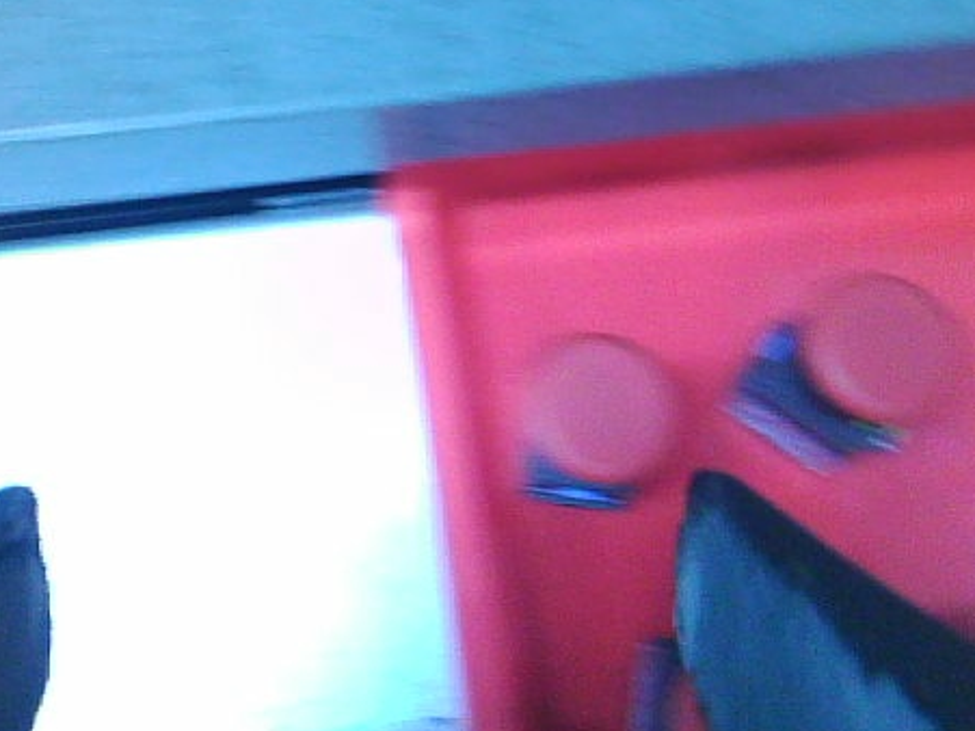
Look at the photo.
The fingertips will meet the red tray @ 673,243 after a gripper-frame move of 0.10 meters to the right, 0.05 meters down and 0.24 meters forward.
